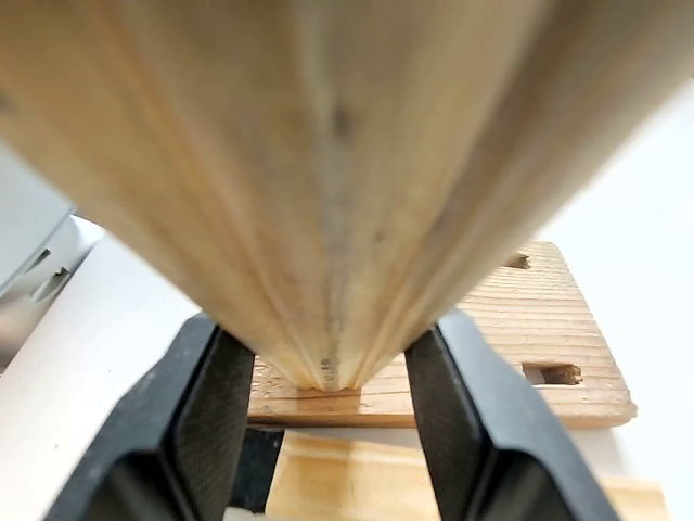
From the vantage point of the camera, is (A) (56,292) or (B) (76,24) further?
(A) (56,292)

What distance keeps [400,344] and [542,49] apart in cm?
5.8

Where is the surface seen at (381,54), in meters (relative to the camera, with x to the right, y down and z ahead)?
(0.004, -0.022, 0.032)

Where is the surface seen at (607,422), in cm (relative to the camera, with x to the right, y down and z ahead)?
(10.2, 5.5, 12.6)

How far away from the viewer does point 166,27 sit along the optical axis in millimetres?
31

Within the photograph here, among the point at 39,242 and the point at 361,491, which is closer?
the point at 361,491

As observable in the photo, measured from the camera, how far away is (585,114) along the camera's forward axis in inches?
1.49

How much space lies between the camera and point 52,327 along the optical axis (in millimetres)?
191

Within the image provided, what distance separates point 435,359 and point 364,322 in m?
0.018

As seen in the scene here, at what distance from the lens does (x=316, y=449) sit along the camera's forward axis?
0.117 meters

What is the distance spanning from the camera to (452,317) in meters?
0.073

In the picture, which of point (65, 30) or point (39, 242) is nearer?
point (65, 30)

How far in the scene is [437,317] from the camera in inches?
2.70

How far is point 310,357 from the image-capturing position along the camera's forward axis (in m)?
0.075

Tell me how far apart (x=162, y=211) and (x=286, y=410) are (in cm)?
9.1

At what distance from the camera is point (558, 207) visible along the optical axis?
0.050 meters

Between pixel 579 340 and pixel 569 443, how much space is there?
0.344 ft

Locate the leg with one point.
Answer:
(325, 163)
